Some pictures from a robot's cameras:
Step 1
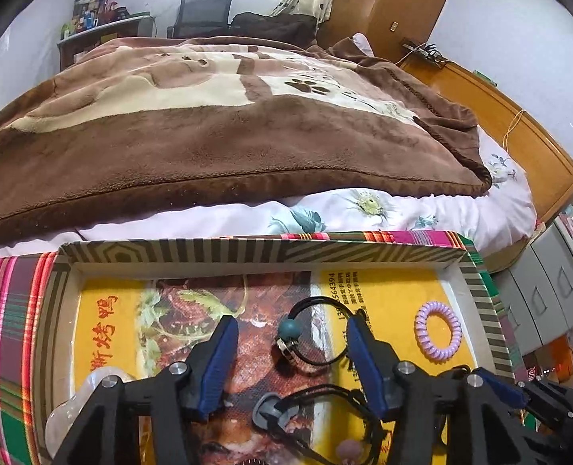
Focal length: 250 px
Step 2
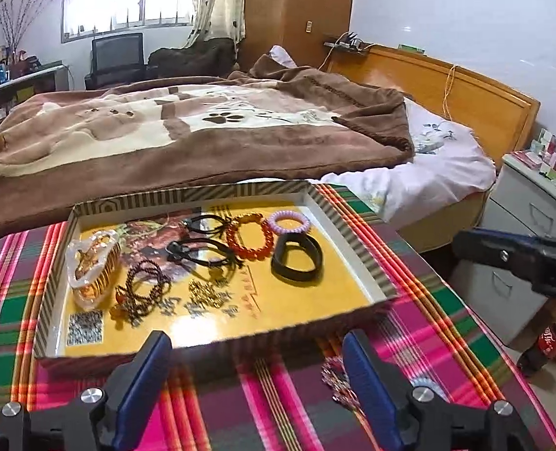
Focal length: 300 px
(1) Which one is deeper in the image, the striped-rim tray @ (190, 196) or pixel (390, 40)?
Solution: Pixel (390, 40)
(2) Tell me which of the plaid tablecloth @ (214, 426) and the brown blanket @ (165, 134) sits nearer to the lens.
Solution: The plaid tablecloth
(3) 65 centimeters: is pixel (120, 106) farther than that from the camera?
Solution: Yes
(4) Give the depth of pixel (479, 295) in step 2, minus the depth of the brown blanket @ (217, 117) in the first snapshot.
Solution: 56.1 centimeters
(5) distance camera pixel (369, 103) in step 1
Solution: Roughly 71.4 centimeters
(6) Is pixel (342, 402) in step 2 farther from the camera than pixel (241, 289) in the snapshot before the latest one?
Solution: Yes
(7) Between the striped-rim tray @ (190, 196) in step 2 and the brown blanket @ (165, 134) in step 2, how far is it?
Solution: Roughly 48.1 centimeters
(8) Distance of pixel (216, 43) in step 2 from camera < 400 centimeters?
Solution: Yes
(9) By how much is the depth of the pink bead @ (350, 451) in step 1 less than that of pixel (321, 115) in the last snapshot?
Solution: 106.3 centimeters
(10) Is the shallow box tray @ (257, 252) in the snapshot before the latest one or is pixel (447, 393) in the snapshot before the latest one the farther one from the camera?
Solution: The shallow box tray @ (257, 252) in the snapshot before the latest one
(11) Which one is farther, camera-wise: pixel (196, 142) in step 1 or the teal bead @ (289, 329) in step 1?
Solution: Pixel (196, 142) in step 1
